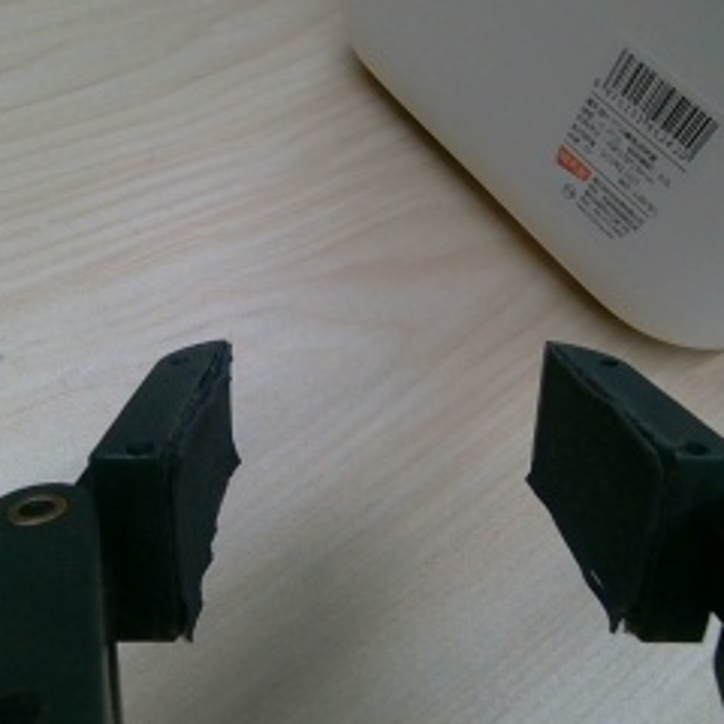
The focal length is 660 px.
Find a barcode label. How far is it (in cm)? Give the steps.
Position in the image: (677, 119)
Edges: (614, 67), (704, 143)
Size in the image = √((704 - 614)² + (143 - 67)²) = 118 px
Actual size ≈ 2.3 cm
Distance from the camera = focal length × actual size / size in the image = 660 × 2.3 / 118 = 12.9 cm
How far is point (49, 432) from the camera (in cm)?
14.0
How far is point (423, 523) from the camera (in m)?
0.140
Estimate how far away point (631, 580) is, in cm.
7.6
